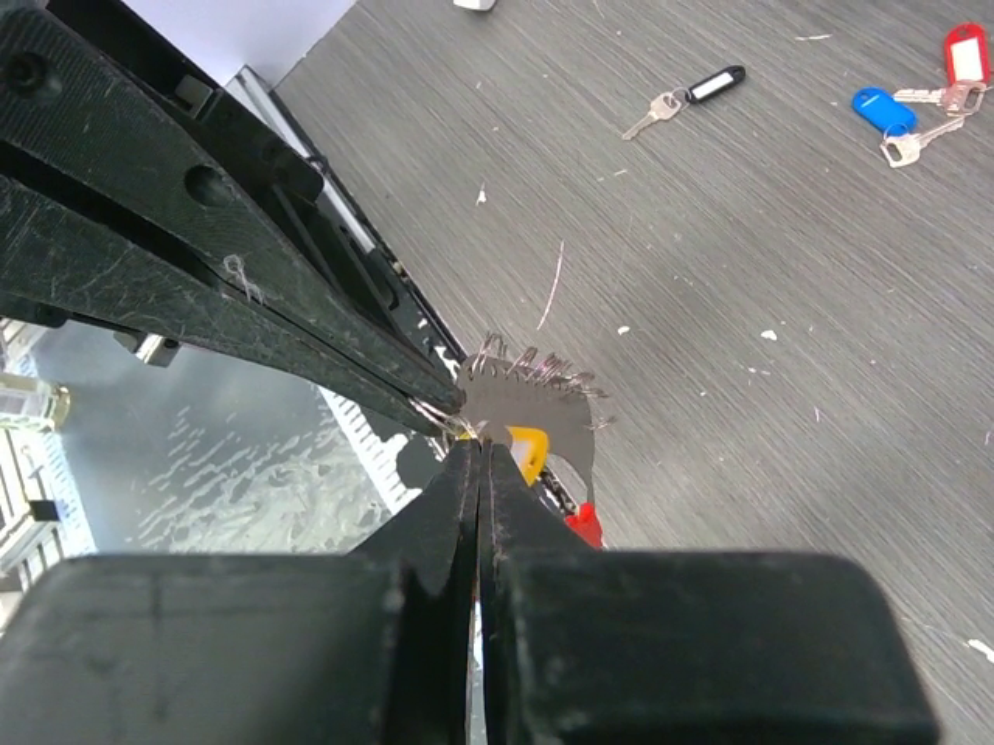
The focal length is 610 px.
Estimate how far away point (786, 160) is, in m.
0.459
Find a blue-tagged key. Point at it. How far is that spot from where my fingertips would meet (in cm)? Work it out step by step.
Where the fingertips would meet: at (479, 452), depth ~ 14.9 cm
Blue-tagged key: at (892, 117), depth ~ 43.1 cm
Ahead = object depth - fingertip depth = 43.1 - 14.9 = 28.2 cm
Right of the fingertips ~ 29.0 cm
Down from the fingertips ~ -20.5 cm
Distance = sqrt(ahead**2 + right**2 + down**2) = sqrt(28.2**2 + 29.0**2 + (-20.5)**2) = 45.3 cm
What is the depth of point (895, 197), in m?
0.424
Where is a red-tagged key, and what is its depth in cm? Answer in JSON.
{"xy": [968, 62], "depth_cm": 41.6}
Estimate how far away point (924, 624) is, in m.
0.371
